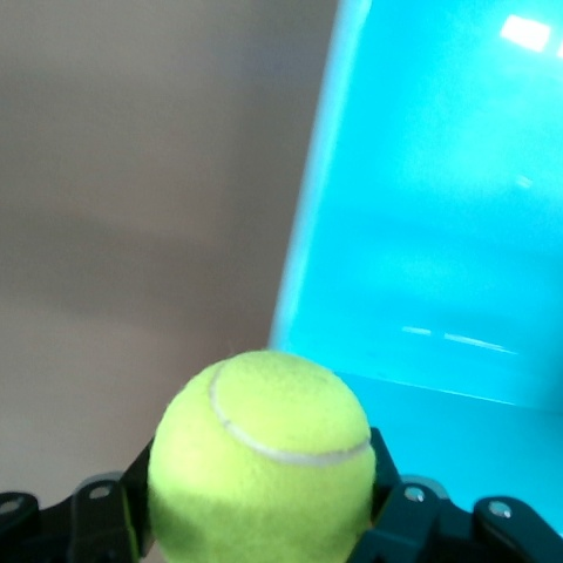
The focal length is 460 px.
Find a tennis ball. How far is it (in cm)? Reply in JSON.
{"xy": [262, 460], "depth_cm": 10.9}
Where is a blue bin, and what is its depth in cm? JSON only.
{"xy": [481, 275], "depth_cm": 29.1}
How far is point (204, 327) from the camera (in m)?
0.304
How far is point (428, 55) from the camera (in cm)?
23.8
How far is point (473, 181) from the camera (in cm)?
26.6
